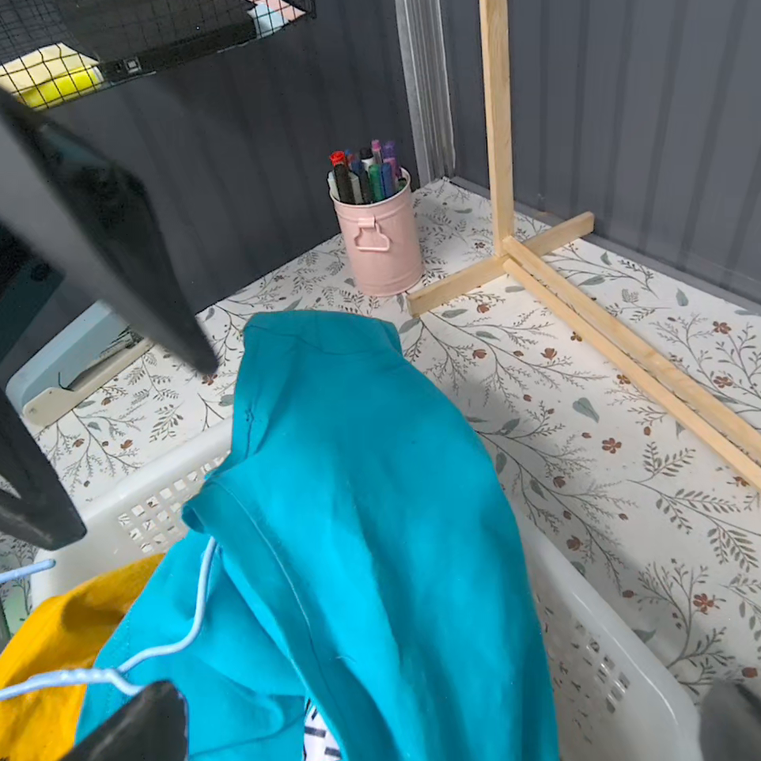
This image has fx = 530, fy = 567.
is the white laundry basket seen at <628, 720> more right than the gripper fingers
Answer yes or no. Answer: yes
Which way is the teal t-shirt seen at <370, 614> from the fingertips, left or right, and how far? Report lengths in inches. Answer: Just about 1.4 in left.
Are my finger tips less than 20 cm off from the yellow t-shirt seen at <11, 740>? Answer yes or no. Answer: no
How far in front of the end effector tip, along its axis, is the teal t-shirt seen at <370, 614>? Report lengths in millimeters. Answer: About 99 mm along the axis.
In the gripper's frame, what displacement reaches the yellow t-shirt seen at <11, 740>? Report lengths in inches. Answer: Move 8.3 in left, 6.2 in down and 3.8 in forward.
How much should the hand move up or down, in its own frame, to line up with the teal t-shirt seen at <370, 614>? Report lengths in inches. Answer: The up/down offset of the teal t-shirt seen at <370, 614> from the tool axis, in the end effector's frame, is 3.2 in down.
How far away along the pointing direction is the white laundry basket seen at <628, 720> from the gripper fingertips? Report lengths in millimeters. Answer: 118 mm ahead.
